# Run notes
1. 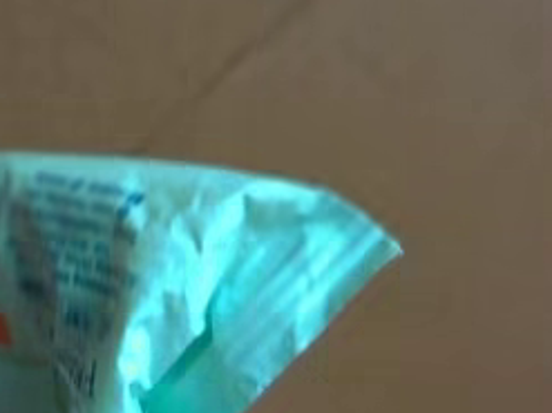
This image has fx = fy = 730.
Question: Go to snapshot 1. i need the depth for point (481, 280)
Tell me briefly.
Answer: 35.7 centimeters, roughly.

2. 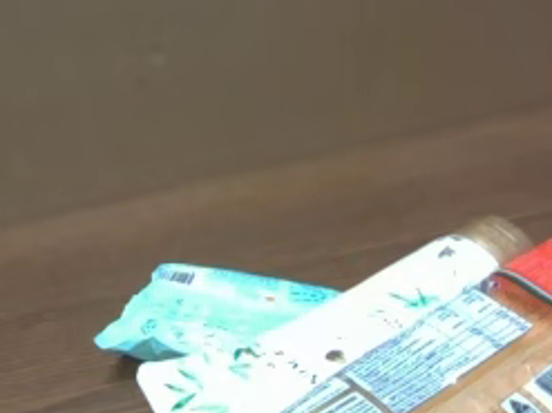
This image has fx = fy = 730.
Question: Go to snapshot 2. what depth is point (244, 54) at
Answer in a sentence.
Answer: I'd say 59.8 centimeters.

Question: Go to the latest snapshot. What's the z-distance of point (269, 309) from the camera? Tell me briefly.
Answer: Somewhere near 40.7 centimeters.

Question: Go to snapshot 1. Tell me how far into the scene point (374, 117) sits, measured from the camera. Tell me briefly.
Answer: 30.0 centimeters.

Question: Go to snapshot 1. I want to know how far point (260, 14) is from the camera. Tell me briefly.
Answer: Somewhere near 27.1 centimeters.

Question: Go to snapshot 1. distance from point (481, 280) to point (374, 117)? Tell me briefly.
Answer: approx 10.3 centimeters

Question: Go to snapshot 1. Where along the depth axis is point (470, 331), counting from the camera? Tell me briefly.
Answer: Maybe 37.7 centimeters.

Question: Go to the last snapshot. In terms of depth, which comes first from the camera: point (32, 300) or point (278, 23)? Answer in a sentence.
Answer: It's point (32, 300).

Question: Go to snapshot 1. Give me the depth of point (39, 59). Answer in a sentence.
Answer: I'd estimate 27.2 centimeters.

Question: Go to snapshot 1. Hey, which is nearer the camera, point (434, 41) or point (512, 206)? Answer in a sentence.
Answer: I'd say point (434, 41).

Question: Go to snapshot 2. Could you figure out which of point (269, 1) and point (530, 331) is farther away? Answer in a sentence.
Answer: The farther one is point (269, 1).

